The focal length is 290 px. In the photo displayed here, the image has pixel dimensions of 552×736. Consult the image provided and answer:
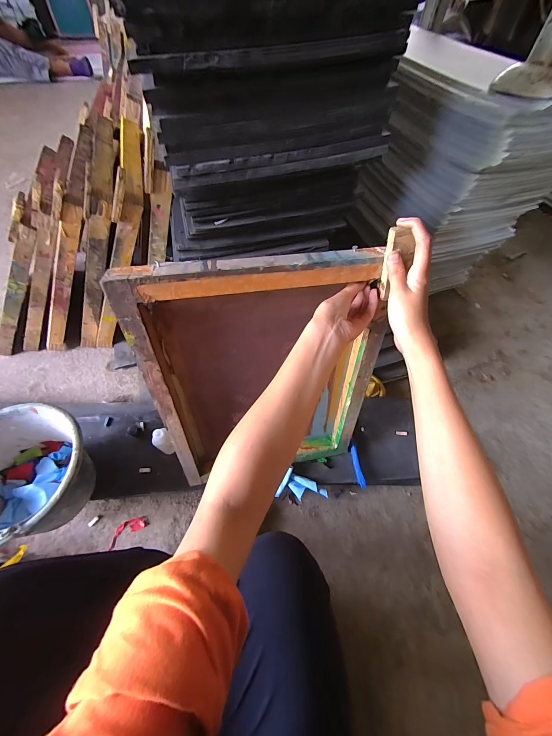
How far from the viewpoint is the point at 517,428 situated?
30.89 inches

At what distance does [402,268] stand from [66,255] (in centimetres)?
69.2

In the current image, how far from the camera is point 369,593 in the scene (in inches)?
23.43

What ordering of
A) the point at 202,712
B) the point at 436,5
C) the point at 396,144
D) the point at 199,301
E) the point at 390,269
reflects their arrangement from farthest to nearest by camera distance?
1. the point at 436,5
2. the point at 396,144
3. the point at 199,301
4. the point at 390,269
5. the point at 202,712

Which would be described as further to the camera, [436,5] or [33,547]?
[436,5]

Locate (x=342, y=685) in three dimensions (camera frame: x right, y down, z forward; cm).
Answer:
(7.6, 36.3, 32.6)

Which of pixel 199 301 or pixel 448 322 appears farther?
pixel 448 322

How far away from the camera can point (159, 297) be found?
328 mm

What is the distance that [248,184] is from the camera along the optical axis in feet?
1.457

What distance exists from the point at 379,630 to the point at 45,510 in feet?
2.144

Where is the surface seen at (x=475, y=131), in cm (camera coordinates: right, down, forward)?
(39.4, -46.7, 56.2)

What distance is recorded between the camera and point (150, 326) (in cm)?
36.8

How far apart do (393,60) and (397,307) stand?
295mm

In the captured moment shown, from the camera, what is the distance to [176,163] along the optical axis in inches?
13.65

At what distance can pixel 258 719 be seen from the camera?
278 millimetres

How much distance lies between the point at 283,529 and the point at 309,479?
4.95 inches

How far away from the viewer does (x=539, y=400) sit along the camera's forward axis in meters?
0.843

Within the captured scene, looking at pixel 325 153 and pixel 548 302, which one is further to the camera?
pixel 548 302

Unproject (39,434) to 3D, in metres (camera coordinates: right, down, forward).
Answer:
(-0.509, 0.143, 0.614)

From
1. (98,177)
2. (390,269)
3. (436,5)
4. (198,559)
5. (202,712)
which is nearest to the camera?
(202,712)

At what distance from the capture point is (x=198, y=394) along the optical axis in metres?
0.480

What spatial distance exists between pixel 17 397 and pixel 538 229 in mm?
2171

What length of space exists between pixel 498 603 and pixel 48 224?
871 millimetres
